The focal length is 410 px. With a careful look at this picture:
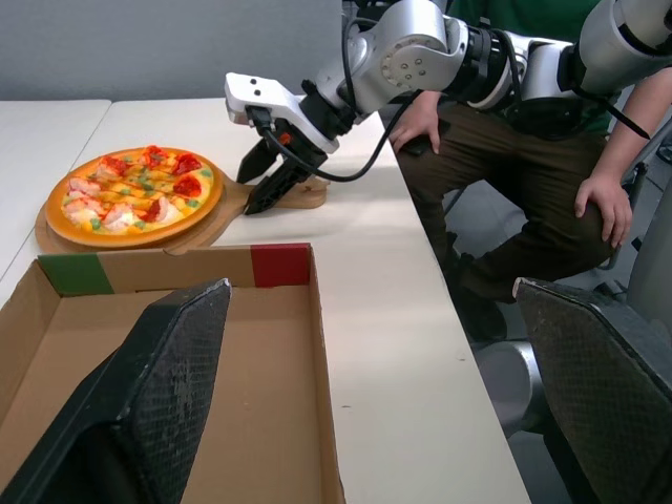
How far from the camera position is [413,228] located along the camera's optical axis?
0.427 metres

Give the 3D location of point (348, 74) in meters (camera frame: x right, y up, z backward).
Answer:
(0.008, 0.149, -0.346)

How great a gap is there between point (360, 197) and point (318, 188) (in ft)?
0.159

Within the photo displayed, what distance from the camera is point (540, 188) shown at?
894mm

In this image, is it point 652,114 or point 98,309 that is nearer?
point 98,309

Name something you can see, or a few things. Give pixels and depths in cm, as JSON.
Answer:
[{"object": "pizza", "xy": [130, 195], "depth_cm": 39.9}, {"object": "seated person", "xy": [525, 177], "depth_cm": 91.0}]

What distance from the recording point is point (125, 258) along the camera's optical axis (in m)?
0.327

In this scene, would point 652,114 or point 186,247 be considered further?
point 652,114

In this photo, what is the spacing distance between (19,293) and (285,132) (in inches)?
9.47

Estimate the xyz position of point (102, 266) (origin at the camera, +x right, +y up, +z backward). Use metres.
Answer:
(-0.189, -0.012, -0.328)

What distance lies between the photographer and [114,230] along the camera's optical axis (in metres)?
0.360

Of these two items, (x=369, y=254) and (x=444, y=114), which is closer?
(x=369, y=254)

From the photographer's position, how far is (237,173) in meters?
0.454

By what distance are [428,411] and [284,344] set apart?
4.55 inches

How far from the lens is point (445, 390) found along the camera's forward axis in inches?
11.74

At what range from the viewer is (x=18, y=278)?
0.359m

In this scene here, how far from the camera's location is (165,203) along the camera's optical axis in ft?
1.265

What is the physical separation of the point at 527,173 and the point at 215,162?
27.45 inches
